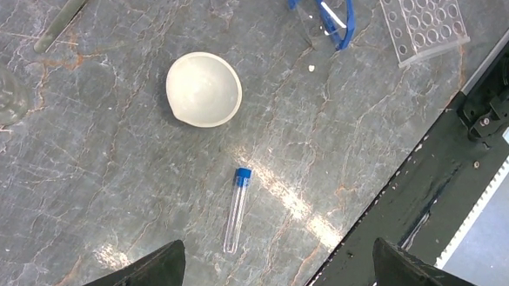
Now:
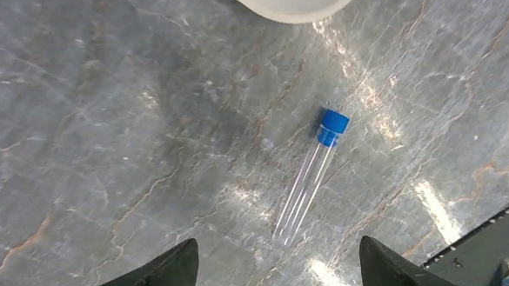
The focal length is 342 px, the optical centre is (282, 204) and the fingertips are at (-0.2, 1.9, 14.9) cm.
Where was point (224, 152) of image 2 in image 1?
[186, 201]
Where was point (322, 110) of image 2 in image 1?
[236, 170]
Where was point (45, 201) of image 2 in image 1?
[79, 247]
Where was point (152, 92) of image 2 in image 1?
[143, 173]
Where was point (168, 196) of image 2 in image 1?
[155, 233]
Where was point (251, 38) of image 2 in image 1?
[192, 140]
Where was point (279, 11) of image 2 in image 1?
[203, 123]
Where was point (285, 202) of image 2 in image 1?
[226, 227]
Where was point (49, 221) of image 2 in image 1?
[80, 261]
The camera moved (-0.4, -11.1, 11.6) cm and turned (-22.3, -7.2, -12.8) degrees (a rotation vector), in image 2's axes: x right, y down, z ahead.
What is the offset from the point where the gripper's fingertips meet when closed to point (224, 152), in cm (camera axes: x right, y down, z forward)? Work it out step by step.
Same point in image 1: (186, 201)
Lens distortion: small
Without the rotation = (186, 201) rotated by (22.3, 7.2, 12.8) degrees = (243, 45)
Parallax in y = 45 − 152 = -107 px
Pixels from centre = 45 − 204 = -159 px
Depth = (focal length × move down − pixels from centre × move ahead) / parallax = (342 × (-11.1) − (-159) × 11.6) / (-107) = (-3796.2 − (-1844.4)) / (-107) = -1951.8 / (-107) = 18.2 cm
Right of the camera = (x − centre x) × depth / focal length = (224 − 282) × 18.2 / 342 = -3.1 cm
Down from the camera = (y − centre y) × depth / focal length = (152 − 204) × 18.2 / 342 = -2.8 cm
From the fingertips = (right, down, depth) − fingertips = (-3.1, -2.8, 18.2) − (-0.2, 1.9, 14.9) = (-2.9, -4.7, 3.3) cm
Between the fingers? no
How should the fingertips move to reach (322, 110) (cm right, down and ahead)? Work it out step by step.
Same point in image 1: (236, 170)
Lens distortion: small
Without the rotation = (236, 170) rotated by (22.3, 7.2, 12.8) degrees = (302, 18)
Parallax in y = 18 − 110 = -92 px
Pixels from centre = 18 − 204 = -186 px
Depth = (focal length × move down − pixels from centre × move ahead) / parallax = (342 × (-11.1) − (-186) × 11.6) / (-92) = (-3796.2 − (-2157.6)) / (-92) = -1638.6 / (-92) = 17.8 cm
Right of the camera = (x − centre x) × depth / focal length = (322 − 282) × 17.8 / 342 = 2.1 cm
Down from the camera = (y − centre y) × depth / focal length = (110 − 204) × 17.8 / 342 = -4.9 cm
From the fingertips = (right, down, depth) − fingertips = (2.1, -4.9, 17.8) − (-0.2, 1.9, 14.9) = (2.3, -6.8, 2.9) cm
Between the fingers? no
